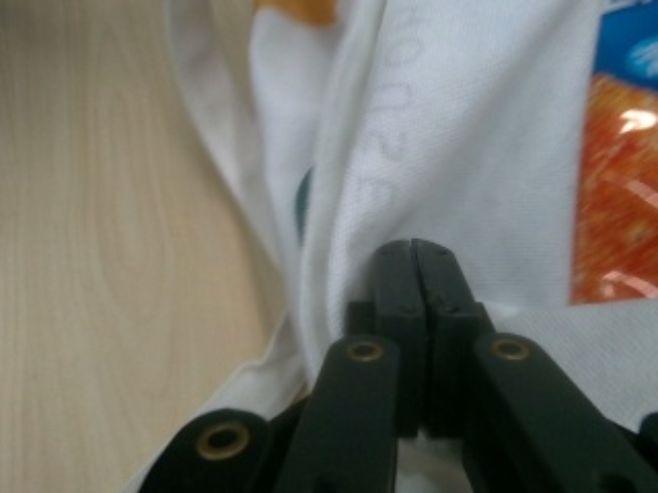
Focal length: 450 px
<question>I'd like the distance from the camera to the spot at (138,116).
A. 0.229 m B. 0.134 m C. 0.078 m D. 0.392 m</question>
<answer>A</answer>
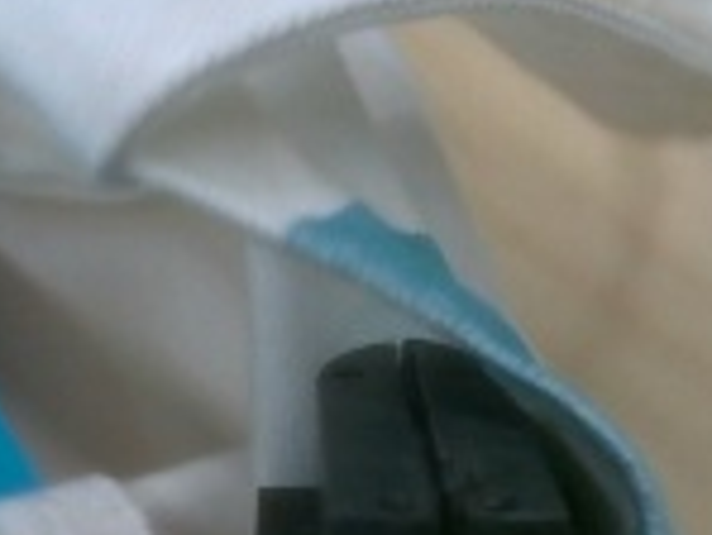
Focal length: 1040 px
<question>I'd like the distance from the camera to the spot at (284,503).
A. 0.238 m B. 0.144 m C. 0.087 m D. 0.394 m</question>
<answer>C</answer>
